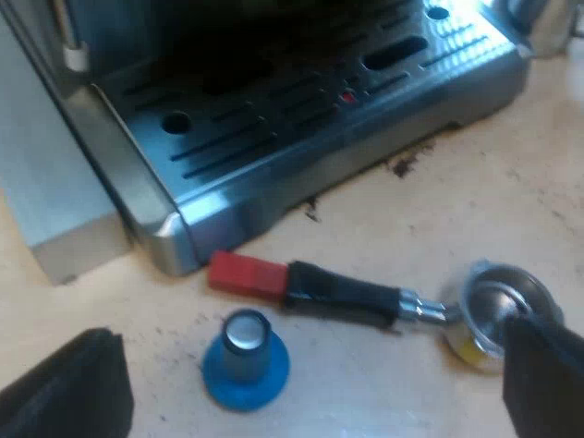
The estimated depth of the metal holder located at (500, 310) from the camera is 13.6 in.
Point (141, 41) has a depth from the camera of 14.5 in.
Point (169, 214) has a depth from the camera of 12.8 in.
In this image, the depth of the blue tamper located at (246, 358) is roughly 10.9 in.
When point (390, 128) and point (558, 89) are compared by camera distance, the farther is point (558, 89).
Of point (528, 395) and point (333, 237), the one nearer the lens is point (528, 395).
The camera sees point (81, 280) at a depth of 14.1 in.
